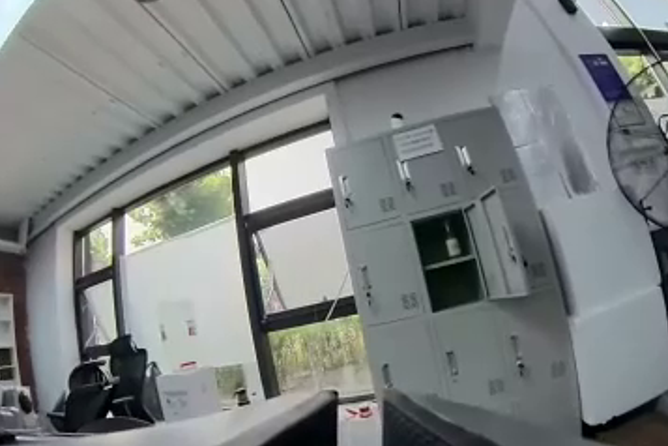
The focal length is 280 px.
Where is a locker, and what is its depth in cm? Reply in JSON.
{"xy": [362, 171], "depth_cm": 134.3}
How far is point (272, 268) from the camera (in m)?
2.203
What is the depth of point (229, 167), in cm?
244.7
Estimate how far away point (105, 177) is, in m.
2.289
